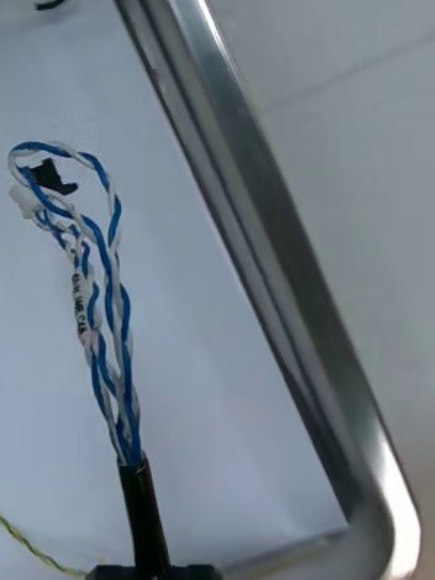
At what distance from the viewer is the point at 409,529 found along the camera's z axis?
20.8 cm

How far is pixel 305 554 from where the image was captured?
23.3cm

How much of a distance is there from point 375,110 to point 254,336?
0.095 meters

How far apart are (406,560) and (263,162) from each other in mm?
148

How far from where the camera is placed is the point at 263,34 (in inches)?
8.33

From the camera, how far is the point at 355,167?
0.221 metres

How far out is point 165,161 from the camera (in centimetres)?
21.4

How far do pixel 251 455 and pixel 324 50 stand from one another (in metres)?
0.155

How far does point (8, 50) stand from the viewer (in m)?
0.204

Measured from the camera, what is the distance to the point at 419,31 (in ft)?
0.709

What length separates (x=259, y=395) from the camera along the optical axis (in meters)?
0.228

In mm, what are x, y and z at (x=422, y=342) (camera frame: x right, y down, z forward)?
(79, 21, 233)

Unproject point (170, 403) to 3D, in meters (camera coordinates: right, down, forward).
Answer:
(-0.019, 0.045, 0.226)

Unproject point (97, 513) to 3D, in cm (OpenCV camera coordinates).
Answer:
(-4.9, 9.2, 23.0)

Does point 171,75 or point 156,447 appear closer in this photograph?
point 171,75

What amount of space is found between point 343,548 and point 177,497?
2.66 inches

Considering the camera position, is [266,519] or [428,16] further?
[266,519]

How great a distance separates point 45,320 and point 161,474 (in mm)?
77

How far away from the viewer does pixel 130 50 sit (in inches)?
8.16

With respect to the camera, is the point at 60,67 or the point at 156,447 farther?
the point at 156,447
